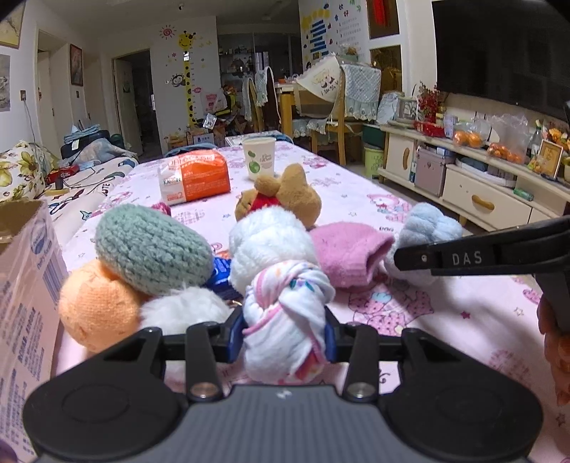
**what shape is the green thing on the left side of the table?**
rounded, like a lumpy ball

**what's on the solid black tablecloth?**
the tablecloth is actually white with a small print, and it has soft, colorful bundles on it

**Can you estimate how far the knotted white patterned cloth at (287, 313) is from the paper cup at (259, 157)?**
38.6 cm

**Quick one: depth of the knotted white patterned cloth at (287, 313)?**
11.0 cm

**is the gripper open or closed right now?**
closed around something

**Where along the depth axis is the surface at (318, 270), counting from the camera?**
12.4 cm

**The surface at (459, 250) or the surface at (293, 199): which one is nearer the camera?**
the surface at (459, 250)

